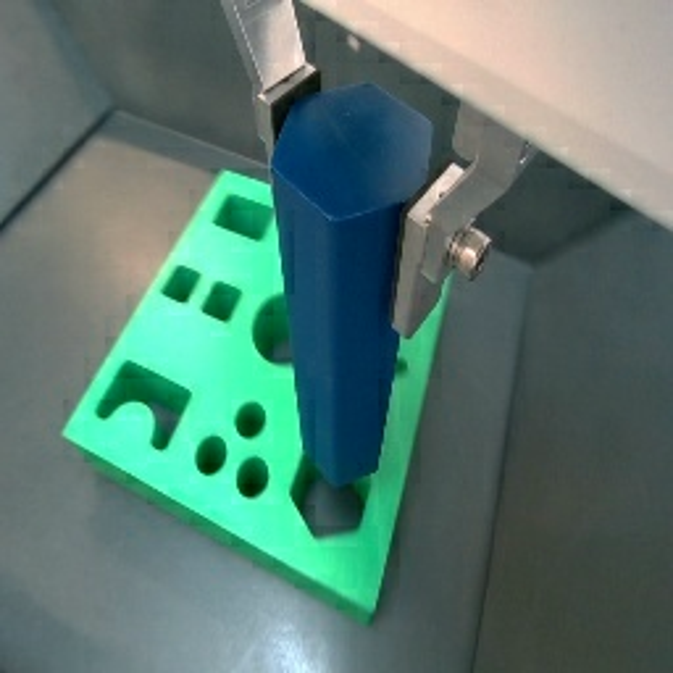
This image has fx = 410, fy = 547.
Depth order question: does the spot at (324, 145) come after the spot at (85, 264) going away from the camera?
no
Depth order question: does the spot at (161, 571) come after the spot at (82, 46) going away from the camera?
no
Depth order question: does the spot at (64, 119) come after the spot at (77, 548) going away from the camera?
yes
